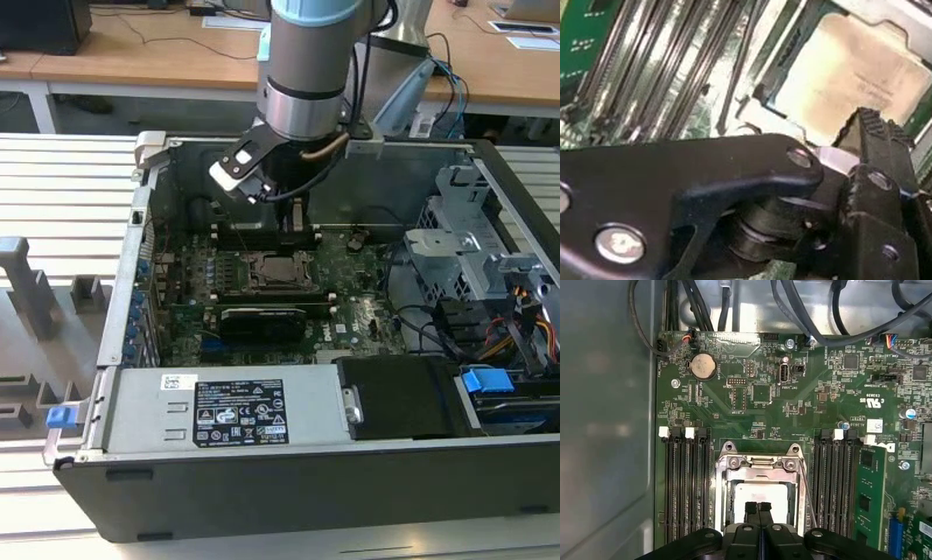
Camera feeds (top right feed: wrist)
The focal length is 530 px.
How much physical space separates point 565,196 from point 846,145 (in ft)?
0.305

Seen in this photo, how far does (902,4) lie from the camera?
164 mm

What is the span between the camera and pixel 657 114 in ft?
0.641

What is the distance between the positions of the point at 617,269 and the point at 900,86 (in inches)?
5.10

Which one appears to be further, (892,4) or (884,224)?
(892,4)

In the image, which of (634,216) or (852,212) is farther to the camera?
(852,212)

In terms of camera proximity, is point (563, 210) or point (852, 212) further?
point (852, 212)

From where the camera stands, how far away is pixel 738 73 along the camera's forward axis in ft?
0.605

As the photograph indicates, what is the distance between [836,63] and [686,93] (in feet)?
0.174

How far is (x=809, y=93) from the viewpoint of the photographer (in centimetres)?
17.9

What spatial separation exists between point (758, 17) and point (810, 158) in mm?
76

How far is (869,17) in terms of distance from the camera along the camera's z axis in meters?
0.166

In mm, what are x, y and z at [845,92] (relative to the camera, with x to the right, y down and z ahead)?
(34, -16, 177)

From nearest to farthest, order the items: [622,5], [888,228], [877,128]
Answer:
[888,228], [877,128], [622,5]

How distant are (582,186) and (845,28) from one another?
113mm

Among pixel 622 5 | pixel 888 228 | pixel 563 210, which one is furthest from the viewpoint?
pixel 622 5

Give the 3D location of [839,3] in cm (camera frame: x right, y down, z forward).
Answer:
(2.9, -4.2, 16.6)

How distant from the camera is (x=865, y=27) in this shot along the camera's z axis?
16.8 cm

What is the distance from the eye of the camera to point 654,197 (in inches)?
3.28

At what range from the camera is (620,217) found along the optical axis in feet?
0.251

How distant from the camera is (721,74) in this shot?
0.612 ft

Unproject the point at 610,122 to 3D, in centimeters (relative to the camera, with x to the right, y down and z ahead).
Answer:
(-4.6, -0.6, 19.6)
